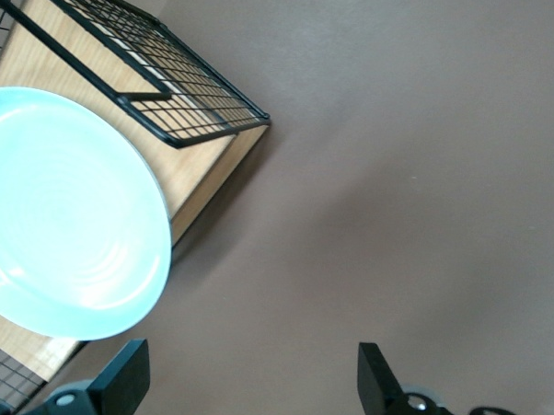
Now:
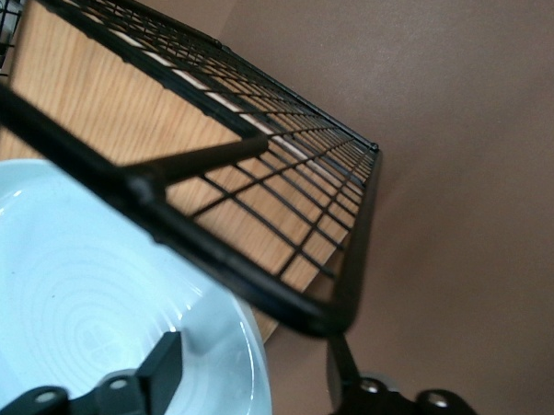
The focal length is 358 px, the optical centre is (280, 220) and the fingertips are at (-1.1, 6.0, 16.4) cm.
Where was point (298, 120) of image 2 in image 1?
[203, 88]
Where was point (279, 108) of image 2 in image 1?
[191, 79]
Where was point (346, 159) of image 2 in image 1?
[229, 116]
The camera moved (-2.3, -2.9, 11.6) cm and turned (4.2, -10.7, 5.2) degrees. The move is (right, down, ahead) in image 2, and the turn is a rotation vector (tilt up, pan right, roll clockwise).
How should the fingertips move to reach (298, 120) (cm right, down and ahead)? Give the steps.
In image 1: (203, 88)
Lens distortion: small
Corrected for the turn = (203, 88) rotated by (-4.2, 10.7, -5.2) degrees = (262, 124)
Shift in x = 262 - 298 = -36 px
Pixels from centre = 262 - 280 = -18 px
Depth = (focal length · move right - pixels from centre · move ahead) / shift = (358 · (-2.3) - (-18) · 11.6) / (-36) = (-823.4 - (-208.8)) / (-36) = -614.6 / (-36) = 17.1 cm
Right of the camera = (x - centre x) · depth / focal length = (298 - 280) · 17.1 / 358 = 0.9 cm
Down from the camera = (y - centre y) · depth / focal length = (120 - 220) · 17.1 / 358 = -4.8 cm
Offset = (right, down, depth) - fingertips = (0.9, -4.8, 17.1) - (-1.1, 6.0, 16.4) = (2.0, -10.8, 0.7) cm
If I closed now, would that point be between the fingertips? no
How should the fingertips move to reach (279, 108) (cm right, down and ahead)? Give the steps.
In image 1: (191, 79)
Lens distortion: small
Corrected for the turn = (191, 79) rotated by (-4.2, 10.7, -5.2) degrees = (250, 117)
Shift in x = 250 - 279 = -29 px
Pixels from centre = 250 - 280 = -30 px
Depth = (focal length · move right - pixels from centre · move ahead) / shift = (358 · (-2.3) - (-30) · 11.6) / (-29) = (-823.4 - (-348)) / (-29) = -475.4 / (-29) = 16.4 cm
Right of the camera = (x - centre x) · depth / focal length = (279 - 280) · 16.4 / 358 = 0.0 cm
Down from the camera = (y - centre y) · depth / focal length = (108 - 220) · 16.4 / 358 = -5.1 cm
Offset = (right, down, depth) - fingertips = (0.0, -5.1, 16.4) - (-1.1, 6.0, 16.4) = (1.1, -11.1, 0.0) cm
If I closed now, would that point be between the fingertips? no
